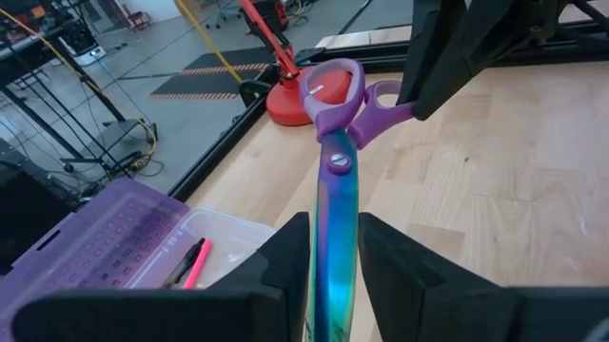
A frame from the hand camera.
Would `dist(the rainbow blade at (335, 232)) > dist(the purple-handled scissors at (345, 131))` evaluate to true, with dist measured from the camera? no
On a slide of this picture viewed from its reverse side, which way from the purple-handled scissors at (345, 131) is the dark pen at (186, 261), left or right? right
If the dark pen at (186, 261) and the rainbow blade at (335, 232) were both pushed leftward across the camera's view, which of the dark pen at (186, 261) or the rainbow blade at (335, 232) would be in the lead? the dark pen
